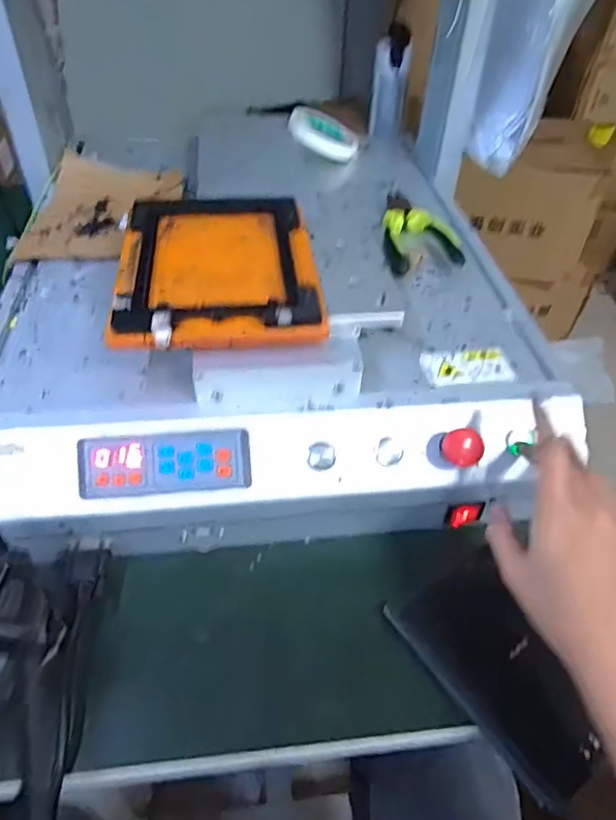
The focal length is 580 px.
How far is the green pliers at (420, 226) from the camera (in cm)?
58.9
